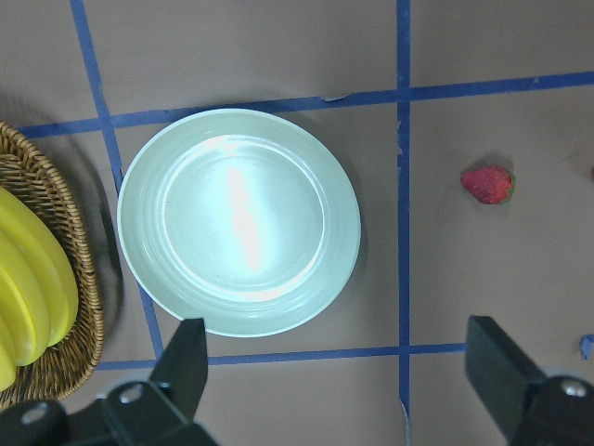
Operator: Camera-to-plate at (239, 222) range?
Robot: 14.5 in
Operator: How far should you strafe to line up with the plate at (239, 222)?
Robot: left by 2.8 in
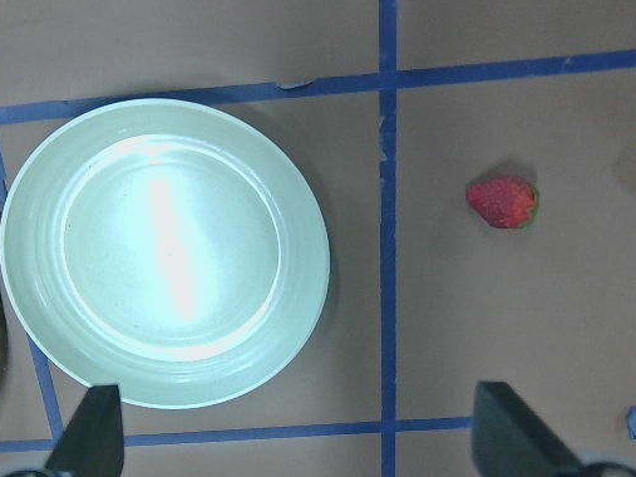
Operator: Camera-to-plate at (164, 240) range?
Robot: 14.3 in
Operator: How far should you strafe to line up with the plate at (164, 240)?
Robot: left by 2.8 in
